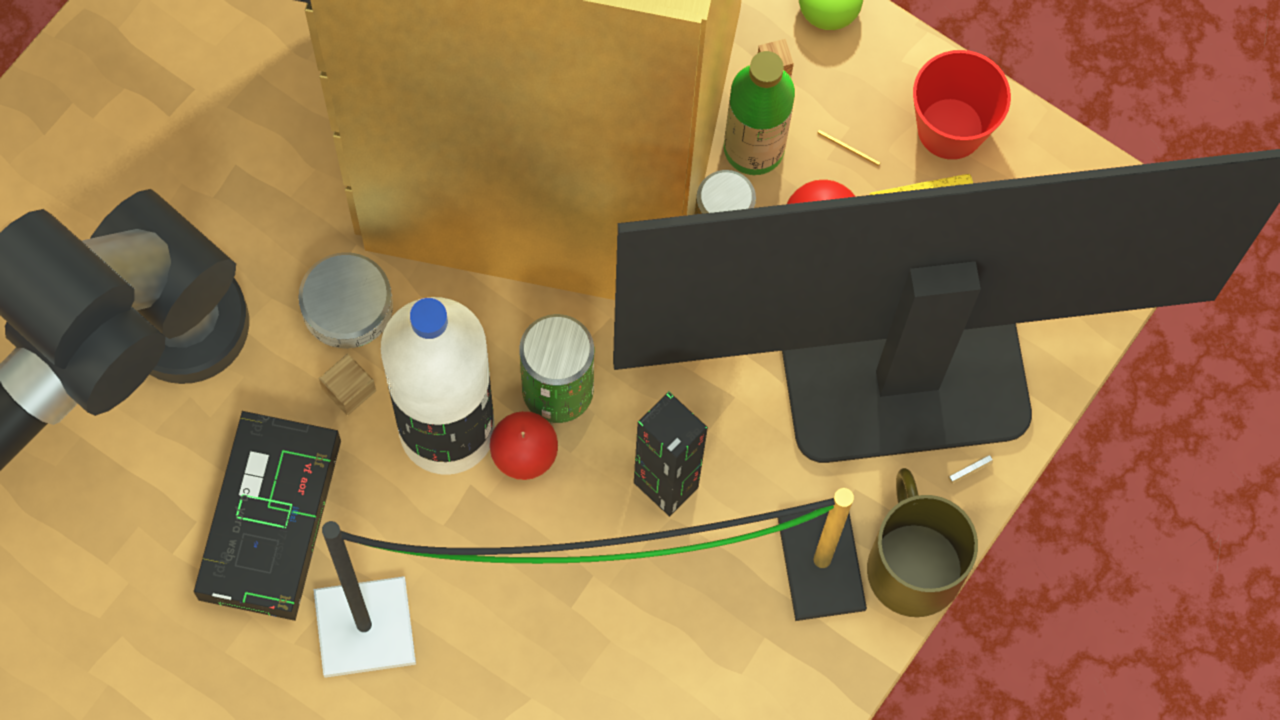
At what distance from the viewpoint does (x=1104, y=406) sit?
3419mm

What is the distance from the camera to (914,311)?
7.273 ft

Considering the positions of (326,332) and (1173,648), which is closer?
(326,332)

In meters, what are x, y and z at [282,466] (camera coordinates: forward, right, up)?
(2.378, -0.321, -0.096)

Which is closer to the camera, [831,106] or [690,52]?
[690,52]

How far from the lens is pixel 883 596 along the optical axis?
236.5 centimetres

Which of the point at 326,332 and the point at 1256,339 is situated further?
the point at 1256,339

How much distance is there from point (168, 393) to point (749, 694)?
59.9 cm

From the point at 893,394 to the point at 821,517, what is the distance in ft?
0.45

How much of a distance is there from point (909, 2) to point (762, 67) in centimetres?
129.0

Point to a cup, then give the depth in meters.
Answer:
(959,102), 2.540 meters

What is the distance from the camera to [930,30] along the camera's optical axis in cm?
256.8

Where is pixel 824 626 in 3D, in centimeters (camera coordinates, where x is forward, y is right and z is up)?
(237.8, 16.6, -23.9)

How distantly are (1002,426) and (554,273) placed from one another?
1.426 ft

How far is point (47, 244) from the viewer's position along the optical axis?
2128mm

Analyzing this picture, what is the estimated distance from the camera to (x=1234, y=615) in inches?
131.27

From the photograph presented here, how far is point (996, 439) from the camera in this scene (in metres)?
2.43

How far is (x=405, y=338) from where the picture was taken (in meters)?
2.17
